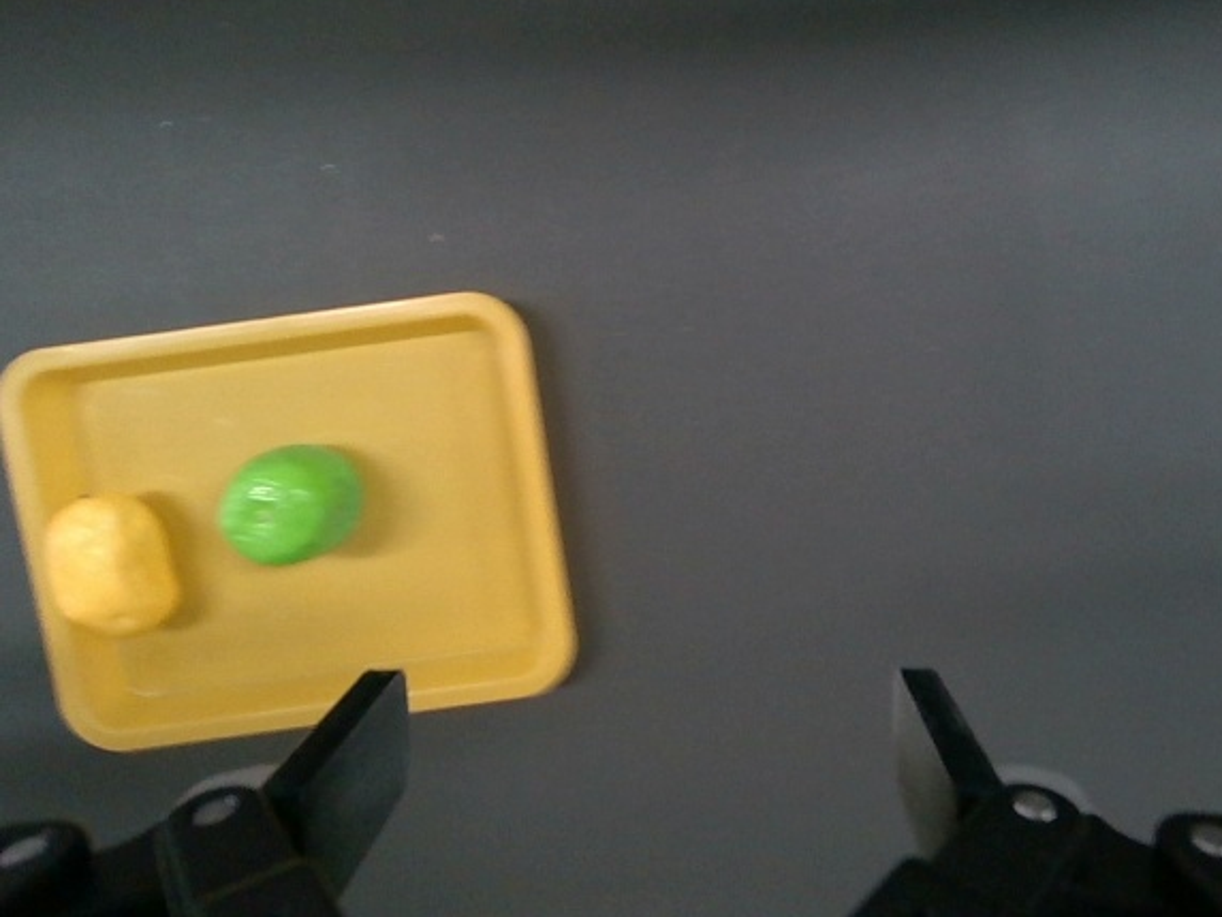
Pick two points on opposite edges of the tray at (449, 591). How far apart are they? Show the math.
Actual size ≈ 32.4 cm
Opposite edges: (28, 557), (549, 487)
Apparent size = √((549 − 28)² + (557 − 487)²) = 526 px
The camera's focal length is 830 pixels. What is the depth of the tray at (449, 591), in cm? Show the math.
Distance = focal length × actual size ÷ apparent size = 830 × 32.4 ÷ 526 = 51.1 cm
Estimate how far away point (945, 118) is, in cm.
53.9
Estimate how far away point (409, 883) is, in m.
0.58
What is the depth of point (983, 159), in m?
0.54
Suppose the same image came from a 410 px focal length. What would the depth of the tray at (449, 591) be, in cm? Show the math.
Distance = focal length × actual size ÷ apparent size = 410 × 32.4 ÷ 526 = 25.3 cm
